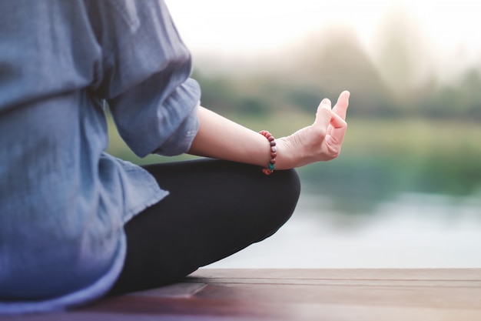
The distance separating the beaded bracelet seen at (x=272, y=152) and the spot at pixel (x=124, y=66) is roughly 27.9 cm.
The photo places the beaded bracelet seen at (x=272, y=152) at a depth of 124.7 cm.
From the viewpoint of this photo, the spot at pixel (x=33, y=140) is 103.7 cm away.
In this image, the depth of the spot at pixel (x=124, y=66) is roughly 108.1 cm.
